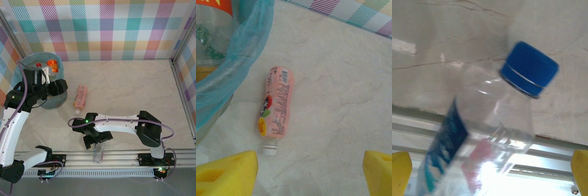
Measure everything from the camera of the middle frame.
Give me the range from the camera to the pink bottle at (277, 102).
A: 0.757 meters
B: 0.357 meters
B
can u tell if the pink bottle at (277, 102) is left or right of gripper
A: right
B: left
B
